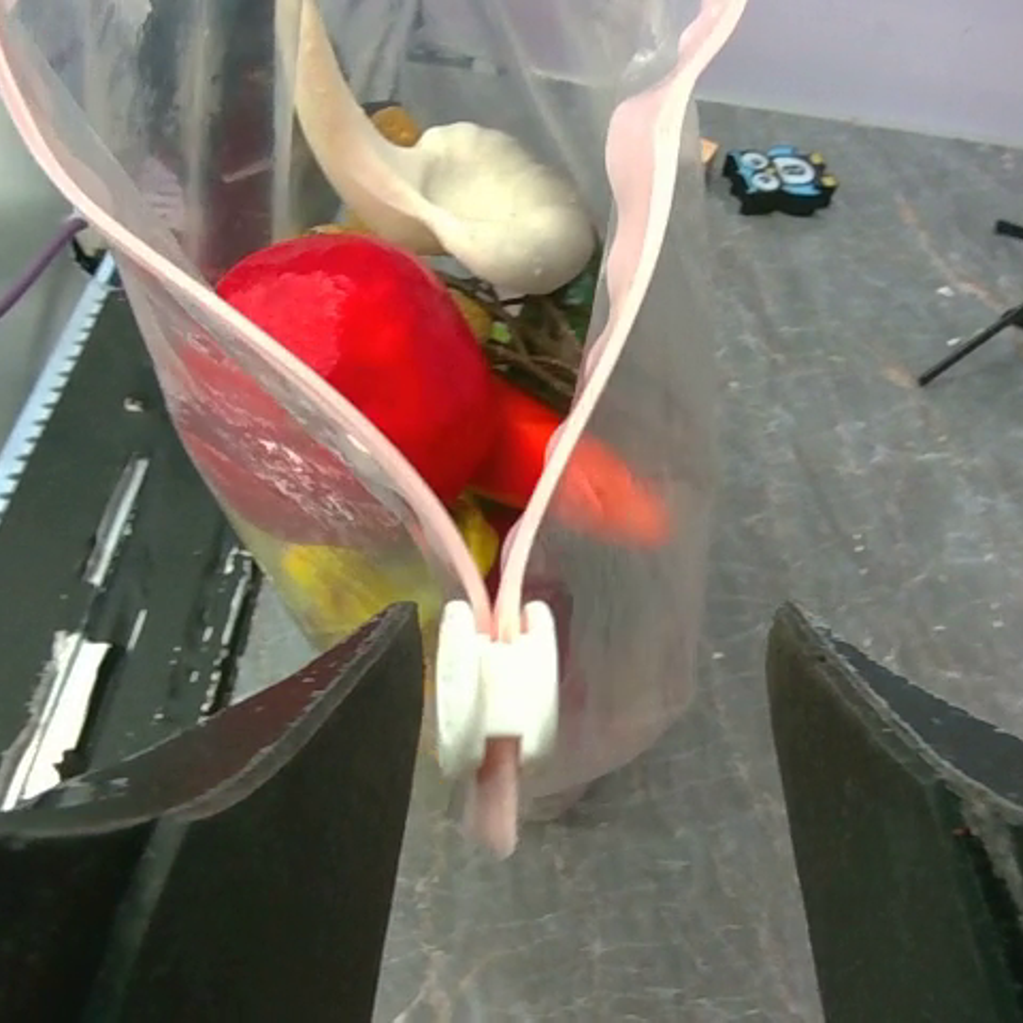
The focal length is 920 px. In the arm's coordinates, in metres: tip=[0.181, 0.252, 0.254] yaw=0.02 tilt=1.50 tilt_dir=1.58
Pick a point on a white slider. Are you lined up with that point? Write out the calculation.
White slider: pixel (493, 712)
Spot straight below the gripper: (503, 928)
Error right in the picture: about -0.015 m
Error up in the picture: about -0.023 m, ignoring height (the point only appears above the landing spot because of the viewpoint)
Picture right, in the arm's axes = (cos(yaw), sin(yaw)) = (cos(0.02), sin(0.02)) = (1.000, 0.020)
Picture up, in the arm's axes = (-sin(yaw), cos(yaw)) = (-0.020, 1.000)
Move = error right * picture right + error up * picture up = -0.015 * (1.000, 0.020) + (-0.023) * (-0.020, 1.000) = (-0.015, -0.023) m
Goal = tip + move = (0.181, 0.252) + (-0.015, -0.023) = (0.166, 0.229) m
Length of the move = sqrt((-0.015)^2 + (-0.023)^2) = 0.027 m
Lined up (within 0.02 m)? 0.027 >= 0.02, so no
